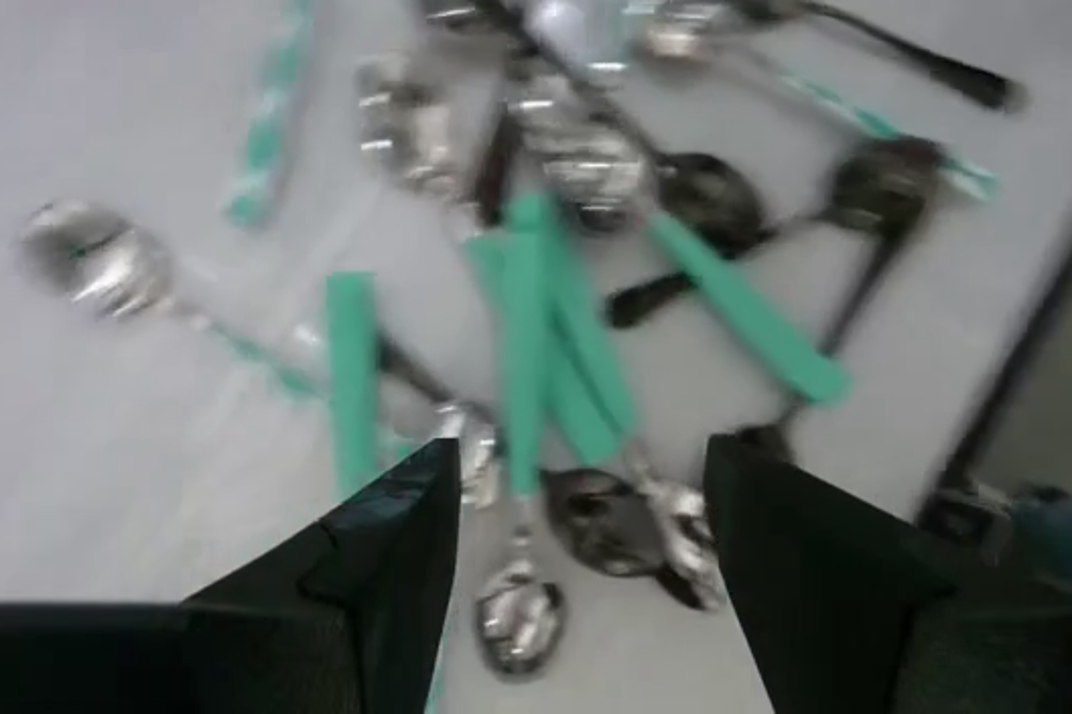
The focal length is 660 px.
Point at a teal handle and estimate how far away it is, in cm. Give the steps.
Pixel: (766, 331)
Endpoints: (650, 223), (837, 398)
Apparent span = sqrt((837 - 650)^2 + (398 - 223)^2) = 256 px
Real span ≈ 11.2 cm
Distance = focal length * real span / apparent span = 660 * 11.2 / 256 = 28.9 cm
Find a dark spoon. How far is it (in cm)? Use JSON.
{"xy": [888, 177], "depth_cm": 29.7}
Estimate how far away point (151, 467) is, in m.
0.271
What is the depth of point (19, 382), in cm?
26.6
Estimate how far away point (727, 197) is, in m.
0.288
